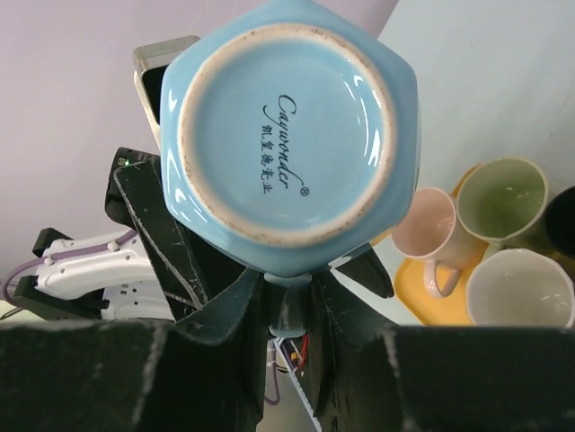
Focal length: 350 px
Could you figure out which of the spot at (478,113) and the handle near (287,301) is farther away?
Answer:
It would be the spot at (478,113).
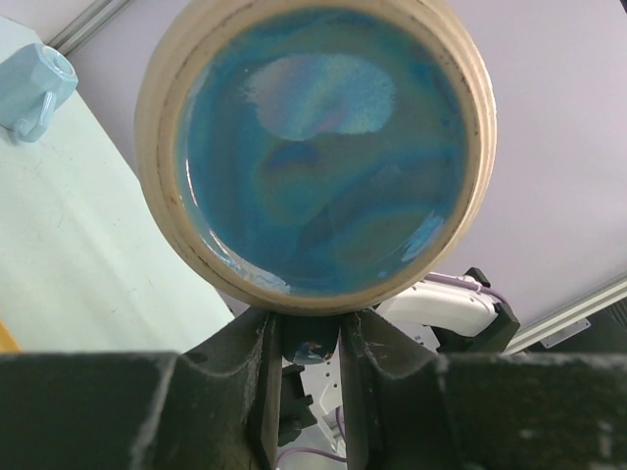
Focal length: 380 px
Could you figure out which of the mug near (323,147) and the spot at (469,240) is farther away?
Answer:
It would be the spot at (469,240).
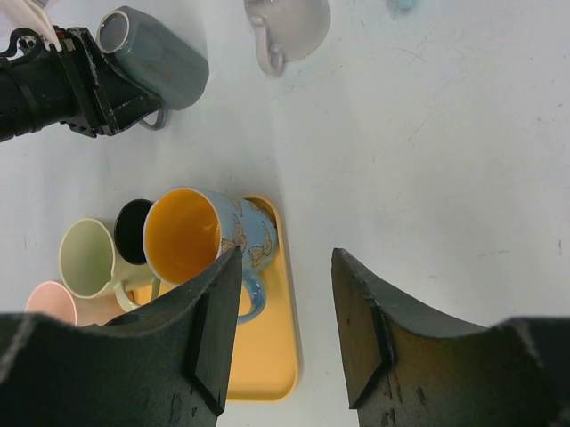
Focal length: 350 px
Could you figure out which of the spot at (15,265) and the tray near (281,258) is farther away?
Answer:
It would be the spot at (15,265).
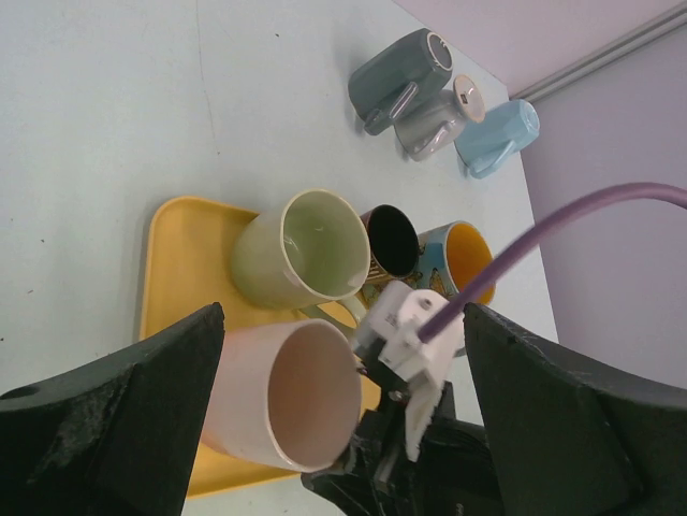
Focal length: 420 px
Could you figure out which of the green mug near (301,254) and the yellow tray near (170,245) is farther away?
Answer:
It would be the green mug.
